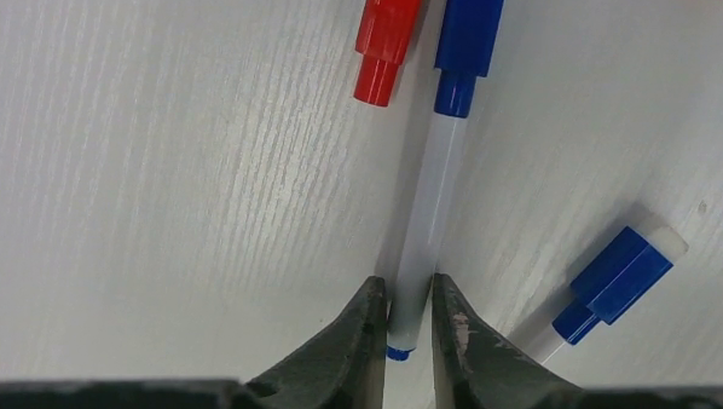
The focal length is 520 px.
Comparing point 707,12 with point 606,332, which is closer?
point 707,12

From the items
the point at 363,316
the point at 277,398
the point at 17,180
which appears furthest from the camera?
the point at 17,180

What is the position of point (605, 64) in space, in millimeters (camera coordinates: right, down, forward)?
(62, -36, 128)

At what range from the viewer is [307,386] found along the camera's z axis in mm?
75

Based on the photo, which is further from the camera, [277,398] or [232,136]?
[232,136]

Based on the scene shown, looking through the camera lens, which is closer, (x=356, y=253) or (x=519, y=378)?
(x=519, y=378)

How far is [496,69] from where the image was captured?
0.430 ft

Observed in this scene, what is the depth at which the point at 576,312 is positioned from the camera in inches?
5.43

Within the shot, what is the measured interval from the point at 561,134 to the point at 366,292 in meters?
0.065

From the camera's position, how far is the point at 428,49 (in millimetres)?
132

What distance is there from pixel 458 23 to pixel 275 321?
0.097 metres

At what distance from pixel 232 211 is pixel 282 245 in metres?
0.016

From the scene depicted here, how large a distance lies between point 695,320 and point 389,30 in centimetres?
12.0

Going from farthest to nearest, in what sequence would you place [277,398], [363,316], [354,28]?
[354,28] → [363,316] → [277,398]

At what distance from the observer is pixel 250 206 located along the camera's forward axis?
148 millimetres

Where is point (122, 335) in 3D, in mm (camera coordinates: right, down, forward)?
(-71, 40, 164)

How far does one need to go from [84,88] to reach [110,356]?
0.262ft

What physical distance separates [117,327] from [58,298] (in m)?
0.019

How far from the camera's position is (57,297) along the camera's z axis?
0.162 metres

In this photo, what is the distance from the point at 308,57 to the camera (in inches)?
5.32

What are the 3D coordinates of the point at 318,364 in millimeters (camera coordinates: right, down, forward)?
(-7, 26, 84)

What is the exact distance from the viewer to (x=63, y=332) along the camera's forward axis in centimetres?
16.5

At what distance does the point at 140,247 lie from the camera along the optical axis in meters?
0.155
